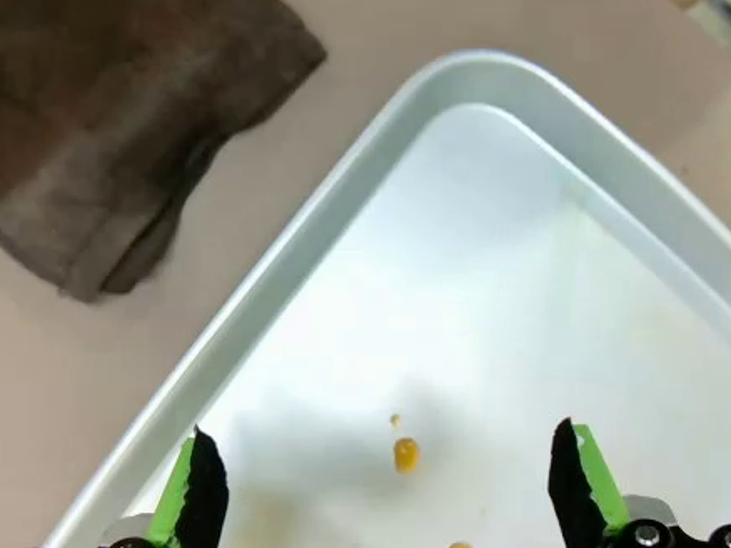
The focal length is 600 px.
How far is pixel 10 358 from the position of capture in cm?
22.8

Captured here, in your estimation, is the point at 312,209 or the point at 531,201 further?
the point at 531,201

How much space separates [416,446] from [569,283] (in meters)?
0.100

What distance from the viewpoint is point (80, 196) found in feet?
0.734

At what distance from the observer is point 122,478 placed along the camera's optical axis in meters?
0.208

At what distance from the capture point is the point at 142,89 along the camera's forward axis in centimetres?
23.5

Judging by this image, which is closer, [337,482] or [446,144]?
[337,482]

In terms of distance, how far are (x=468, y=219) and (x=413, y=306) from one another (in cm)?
4.6

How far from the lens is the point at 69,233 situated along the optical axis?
0.222 meters

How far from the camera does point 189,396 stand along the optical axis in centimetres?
22.1

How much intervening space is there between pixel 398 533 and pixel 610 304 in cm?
14.0

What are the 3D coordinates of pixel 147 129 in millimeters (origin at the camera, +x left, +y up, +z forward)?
(88, 58, 230)

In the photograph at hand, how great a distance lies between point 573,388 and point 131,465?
7.40 inches

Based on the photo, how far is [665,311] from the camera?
10.66 inches

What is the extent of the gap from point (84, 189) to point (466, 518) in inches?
8.19

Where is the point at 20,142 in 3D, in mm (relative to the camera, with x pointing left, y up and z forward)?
(148, 56, 228)

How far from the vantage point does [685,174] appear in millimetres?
286

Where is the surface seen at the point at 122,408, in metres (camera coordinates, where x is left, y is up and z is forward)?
(0.099, -0.055, 0.232)

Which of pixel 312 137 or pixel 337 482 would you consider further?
pixel 312 137

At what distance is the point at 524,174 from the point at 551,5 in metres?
0.102

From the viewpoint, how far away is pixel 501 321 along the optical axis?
0.847 ft
